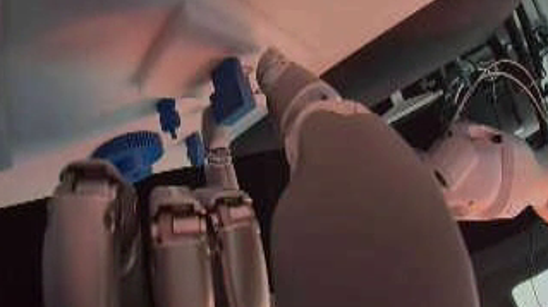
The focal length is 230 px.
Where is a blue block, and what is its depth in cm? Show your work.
Position in the image: (231, 100)
Endpoints: (219, 64), (238, 119)
Apparent size = √((238 − 219)² + (119 − 64)²) = 58 px
Real size ≈ 2.8 cm
Distance from the camera = focal length × real size ÷ apparent size = 230 × 2.8 ÷ 58 = 11.1 cm
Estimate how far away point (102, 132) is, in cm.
13.2
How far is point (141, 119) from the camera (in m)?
0.147
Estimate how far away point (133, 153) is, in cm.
15.7
